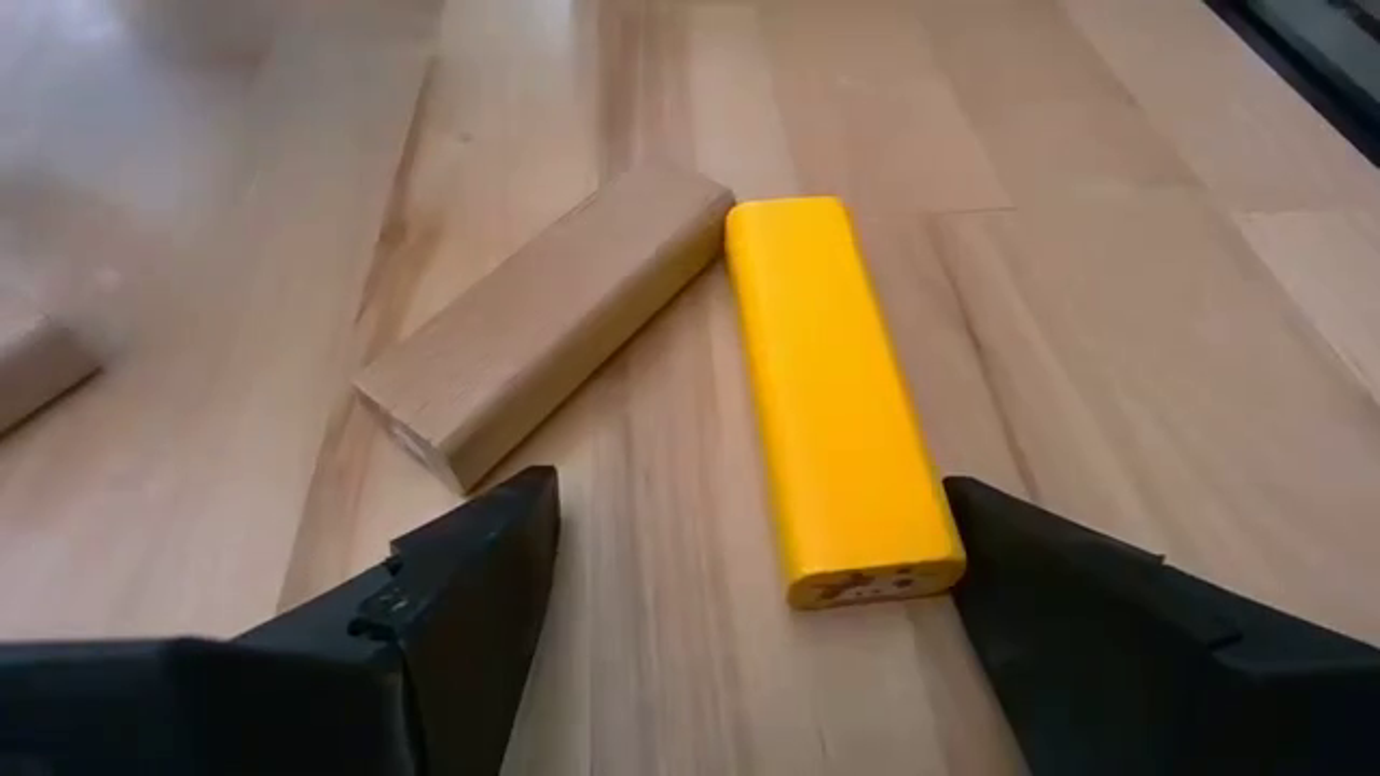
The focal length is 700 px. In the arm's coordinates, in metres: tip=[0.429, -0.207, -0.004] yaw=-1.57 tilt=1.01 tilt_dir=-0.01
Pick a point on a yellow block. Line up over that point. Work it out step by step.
Yellow block: pixel (835, 393)
Going straight down, the gripper lands at: (760, 516)
Error right in the picture ≈ 0.010 m
Error up in the picture ≈ 0.011 m
Picture right, in the arm's axes = (cos(yaw), sin(yaw)) = (cos(-1.57), sin(-1.57)) = (0.001, -1.000)
Picture up, in the arm's axes = (-sin(yaw), cos(yaw)) = (1.000, 0.001)
Move = error right × picture right + error up × picture up = 0.010 × (0.001, -1.000) + 0.011 × (1.000, 0.001) = (0.011, -0.010) m
New position = tip + move = (0.429, -0.207) + (0.011, -0.010) = (0.440, -0.217) m
Length of the move = √(0.011² + (-0.010)²) = 0.015 m
Lined up already (within 0.02 m)? 0.015 < 0.02, so yes
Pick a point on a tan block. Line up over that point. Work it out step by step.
Tan block: pixel (544, 324)
Going straight down, the gripper lands at: (760, 516)
Error right in the picture ≈ -0.035 m
Error up in the picture ≈ 0.027 m
Picture right, in the arm's axes = (cos(yaw), sin(yaw)) = (cos(-1.57), sin(-1.57)) = (0.001, -1.000)
Picture up, in the arm's axes = (-sin(yaw), cos(yaw)) = (1.000, 0.001)
Move = error right × picture right + error up × picture up = -0.035 × (0.001, -1.000) + 0.027 × (1.000, 0.001) = (0.027, 0.035) m
New position = tip + move = (0.429, -0.207) + (0.027, 0.035) = (0.456, -0.172) m
Length of the move = √(0.027² + 0.035²) = 0.044 m
Lined up already (within 0.02 m)? 0.044 ≥ 0.02, so no
